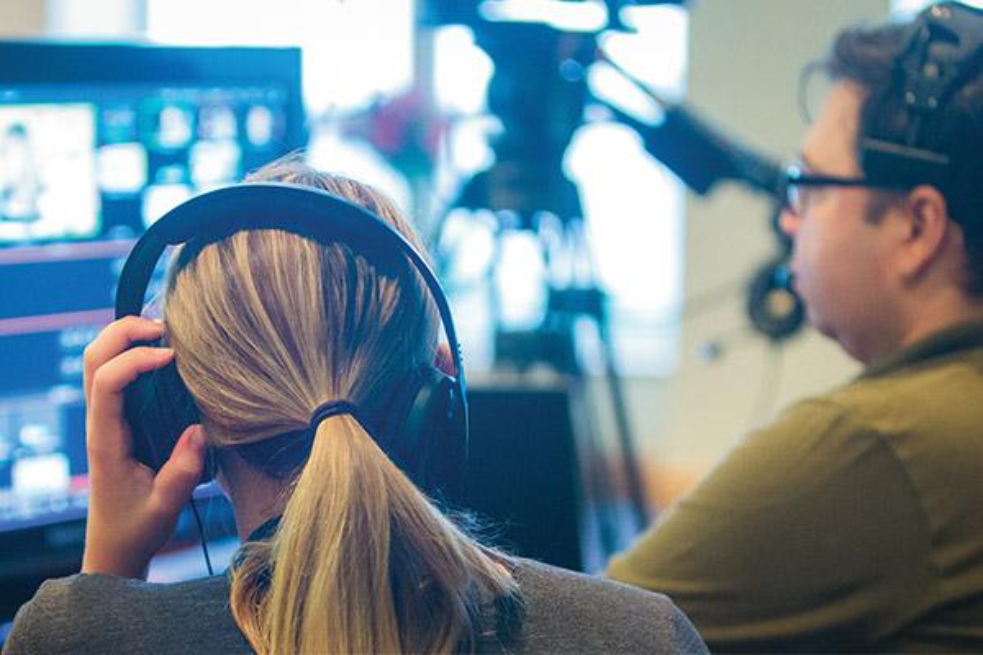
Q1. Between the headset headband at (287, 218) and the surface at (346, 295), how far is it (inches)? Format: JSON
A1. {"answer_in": 2.0}

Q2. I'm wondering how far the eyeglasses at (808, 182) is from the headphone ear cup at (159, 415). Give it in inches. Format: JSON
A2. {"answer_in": 24.5}

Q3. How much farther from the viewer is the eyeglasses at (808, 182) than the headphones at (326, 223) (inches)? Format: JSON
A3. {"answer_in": 18.8}

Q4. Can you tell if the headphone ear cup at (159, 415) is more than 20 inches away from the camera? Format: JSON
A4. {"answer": true}

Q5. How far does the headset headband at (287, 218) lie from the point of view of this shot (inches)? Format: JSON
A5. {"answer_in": 43.7}

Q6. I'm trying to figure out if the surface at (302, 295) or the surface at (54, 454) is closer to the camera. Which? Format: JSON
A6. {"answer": "surface at (302, 295)"}

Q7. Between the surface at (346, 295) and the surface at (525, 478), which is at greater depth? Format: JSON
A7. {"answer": "surface at (525, 478)"}

